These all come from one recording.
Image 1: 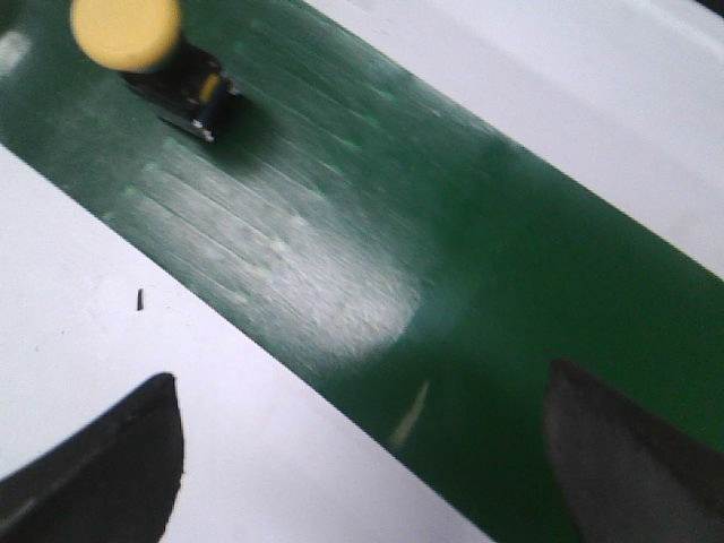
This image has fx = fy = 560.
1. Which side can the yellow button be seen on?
left
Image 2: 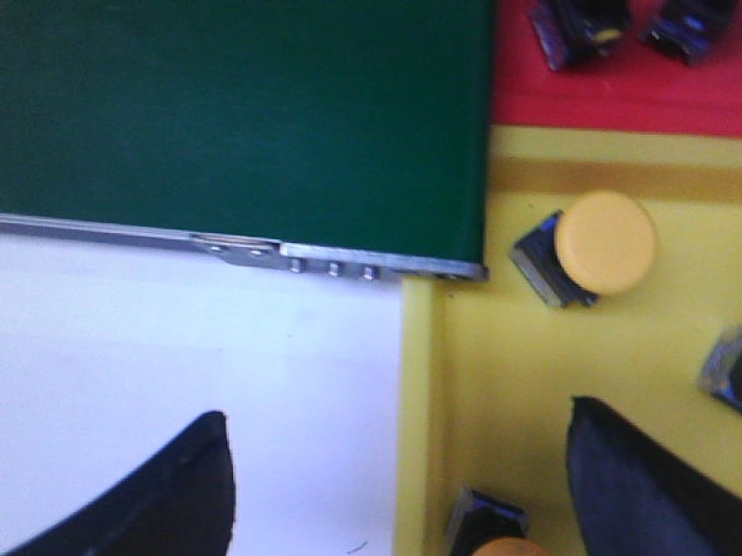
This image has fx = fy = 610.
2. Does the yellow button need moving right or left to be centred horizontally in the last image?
left
